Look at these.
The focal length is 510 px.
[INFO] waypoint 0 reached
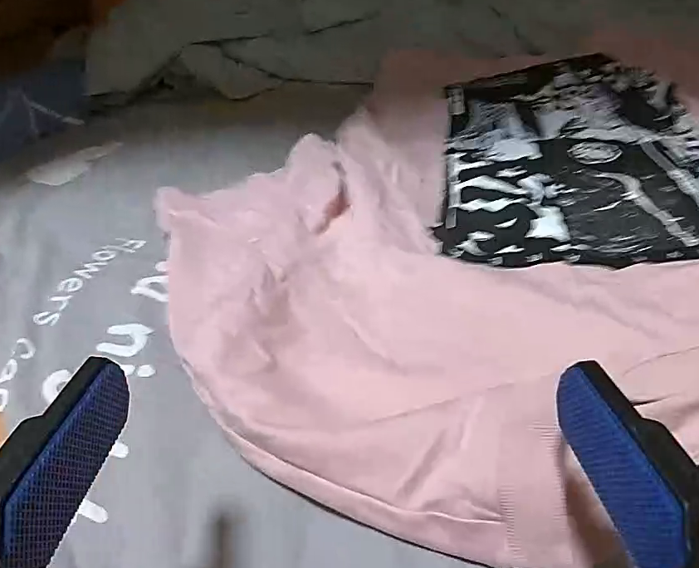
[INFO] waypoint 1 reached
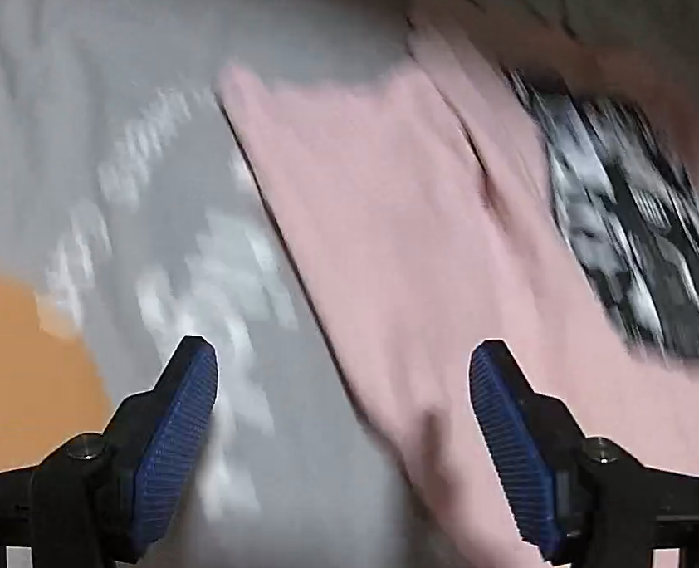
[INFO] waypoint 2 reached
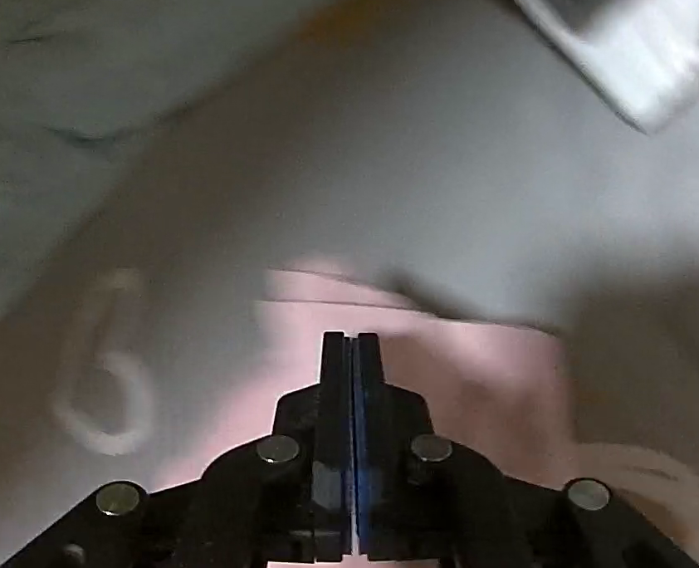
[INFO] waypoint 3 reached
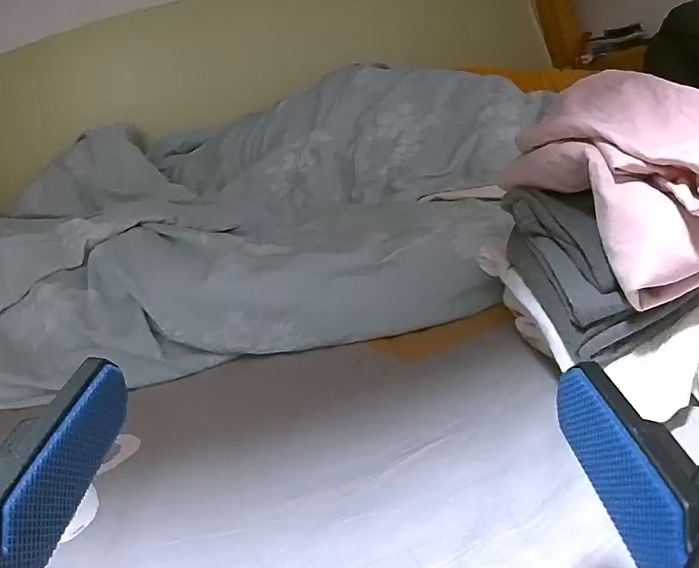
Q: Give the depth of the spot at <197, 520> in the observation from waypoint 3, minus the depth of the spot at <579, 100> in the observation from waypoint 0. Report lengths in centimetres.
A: -16.9
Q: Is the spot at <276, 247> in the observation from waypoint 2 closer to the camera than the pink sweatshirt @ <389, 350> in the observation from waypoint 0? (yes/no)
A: No.
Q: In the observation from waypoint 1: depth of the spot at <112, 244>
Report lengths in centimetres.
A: 16.7
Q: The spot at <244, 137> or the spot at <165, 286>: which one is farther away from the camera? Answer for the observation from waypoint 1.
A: spot at <244, 137>
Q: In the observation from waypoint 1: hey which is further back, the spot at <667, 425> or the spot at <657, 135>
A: spot at <657, 135>
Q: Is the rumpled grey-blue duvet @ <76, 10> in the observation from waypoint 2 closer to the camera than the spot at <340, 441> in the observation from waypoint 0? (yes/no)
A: No.
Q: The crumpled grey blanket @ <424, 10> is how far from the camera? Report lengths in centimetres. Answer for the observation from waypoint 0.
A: 62.9
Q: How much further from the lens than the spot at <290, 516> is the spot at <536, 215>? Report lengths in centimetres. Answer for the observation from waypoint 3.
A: 6.6
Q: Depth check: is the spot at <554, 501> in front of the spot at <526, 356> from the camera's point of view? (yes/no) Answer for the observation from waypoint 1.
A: Yes.
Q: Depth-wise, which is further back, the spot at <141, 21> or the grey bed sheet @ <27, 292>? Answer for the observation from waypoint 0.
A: spot at <141, 21>
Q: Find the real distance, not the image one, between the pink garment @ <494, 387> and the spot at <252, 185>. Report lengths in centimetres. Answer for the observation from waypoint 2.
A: 20.0
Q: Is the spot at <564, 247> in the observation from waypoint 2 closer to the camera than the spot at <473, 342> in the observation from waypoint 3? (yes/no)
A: Yes.
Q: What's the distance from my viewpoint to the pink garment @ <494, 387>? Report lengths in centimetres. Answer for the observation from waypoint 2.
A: 16.7
